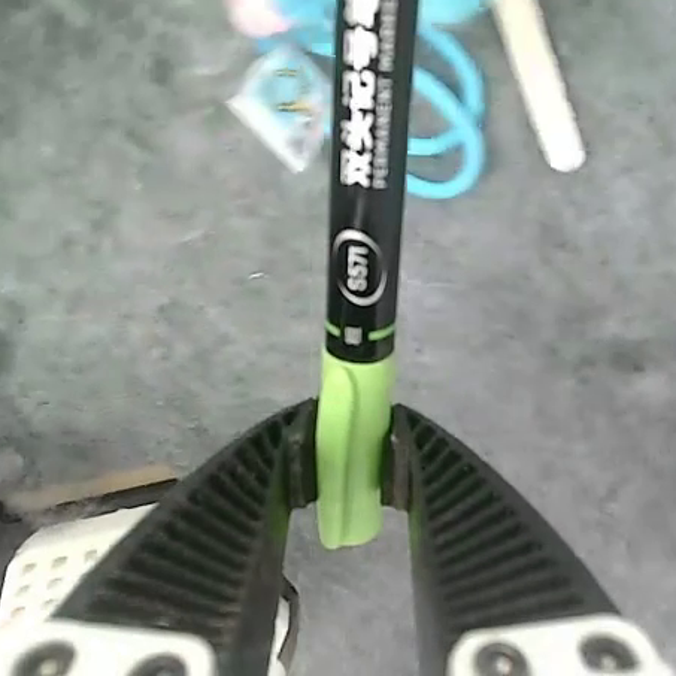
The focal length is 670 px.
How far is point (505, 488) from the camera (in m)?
0.106
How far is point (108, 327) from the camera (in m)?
0.231
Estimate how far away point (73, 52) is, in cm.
20.8
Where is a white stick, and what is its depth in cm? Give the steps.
Location: (518, 11)
Edges: (520, 84), (559, 70)
Apparent size = √((559 - 520)² + (84 - 70)²) = 41 px
Actual size ≈ 1.3 cm
Distance = focal length × actual size / apparent size = 670 × 1.3 / 41 = 21.2 cm
